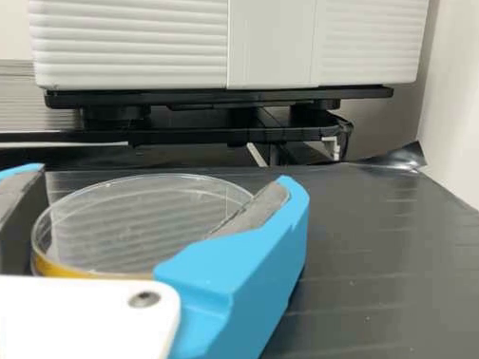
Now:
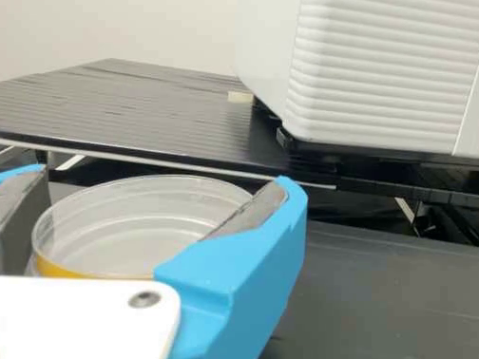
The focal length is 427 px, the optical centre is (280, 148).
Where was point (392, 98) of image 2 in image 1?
[143, 34]
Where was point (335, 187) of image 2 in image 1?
[127, 143]
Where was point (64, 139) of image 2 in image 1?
out of view
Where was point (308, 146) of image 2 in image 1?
[69, 99]
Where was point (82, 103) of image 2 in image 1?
out of view
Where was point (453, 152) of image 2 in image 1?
[227, 85]
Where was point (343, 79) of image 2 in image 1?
[78, 16]
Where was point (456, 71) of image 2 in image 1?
[207, 0]
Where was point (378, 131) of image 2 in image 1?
[138, 72]
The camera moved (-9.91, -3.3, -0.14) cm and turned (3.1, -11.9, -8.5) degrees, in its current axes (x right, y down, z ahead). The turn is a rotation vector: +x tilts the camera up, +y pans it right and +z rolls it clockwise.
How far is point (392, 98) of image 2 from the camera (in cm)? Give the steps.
Same point in image 1: (143, 34)
Lens distortion: small
Corrected for the turn = (143, 34) rotated by (-3.1, 11.9, 8.5) degrees = (252, 51)
Parallax in x = 252 − 392 = -140 px
Pixels from centre = 252 − 280 = -28 px
Depth = (focal length × move right − pixels from centre × move ahead) / parallax = (427 × (-9.91) − (-28) × (-0.14)) / (-140) = (-4231.57 − 3.92) / (-140) = -4235.49 / (-140) = 30.3 cm
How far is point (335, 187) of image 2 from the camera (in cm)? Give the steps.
Same point in image 1: (127, 143)
Lens distortion: small
Corrected for the turn = (127, 143) rotated by (-3.1, 11.9, 8.5) degrees = (222, 151)
Parallax in x = 222 − 335 = -113 px
Pixels from centre = 222 − 280 = -58 px
Depth = (focal length × move right − pixels from centre × move ahead) / parallax = (427 × (-9.91) − (-58) × (-0.14)) / (-113) = (-4231.57 − 8.12) / (-113) = -4239.69 / (-113) = 37.5 cm
